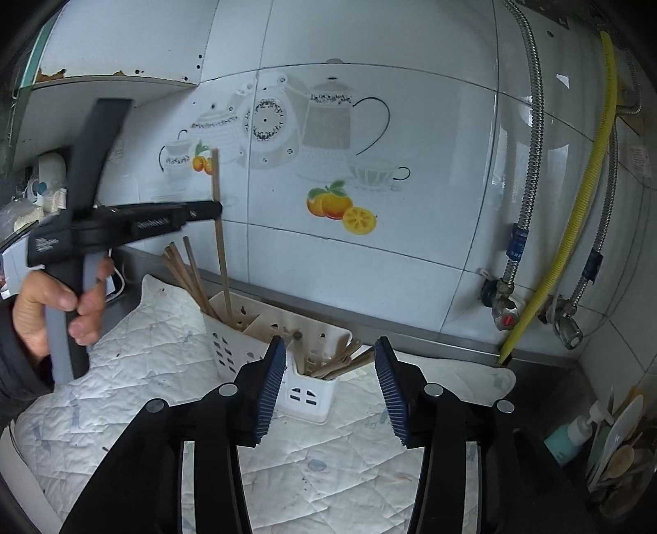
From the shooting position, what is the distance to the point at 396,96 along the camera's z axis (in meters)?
0.24

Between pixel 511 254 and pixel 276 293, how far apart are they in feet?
1.17

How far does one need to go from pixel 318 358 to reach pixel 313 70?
392 millimetres

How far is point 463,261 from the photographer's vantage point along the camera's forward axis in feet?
1.00

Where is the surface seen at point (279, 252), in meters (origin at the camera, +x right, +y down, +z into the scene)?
(-0.076, -0.042, 0.387)

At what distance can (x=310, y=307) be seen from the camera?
1.295 feet

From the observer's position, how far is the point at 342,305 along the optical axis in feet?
1.29

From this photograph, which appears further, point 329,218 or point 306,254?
point 306,254

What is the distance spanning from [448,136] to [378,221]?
0.15 m

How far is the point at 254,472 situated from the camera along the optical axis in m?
0.24

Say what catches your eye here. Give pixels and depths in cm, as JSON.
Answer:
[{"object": "utensil holder", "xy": [304, 394], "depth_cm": 29.7}]

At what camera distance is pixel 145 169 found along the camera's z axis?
0.40m

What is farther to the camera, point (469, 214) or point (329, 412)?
point (329, 412)

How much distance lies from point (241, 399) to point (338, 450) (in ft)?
0.94

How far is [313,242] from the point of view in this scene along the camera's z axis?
0.36 metres

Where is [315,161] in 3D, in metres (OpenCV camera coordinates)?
(-0.017, -0.156, 0.310)

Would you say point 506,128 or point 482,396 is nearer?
point 506,128

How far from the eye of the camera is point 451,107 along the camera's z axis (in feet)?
0.74
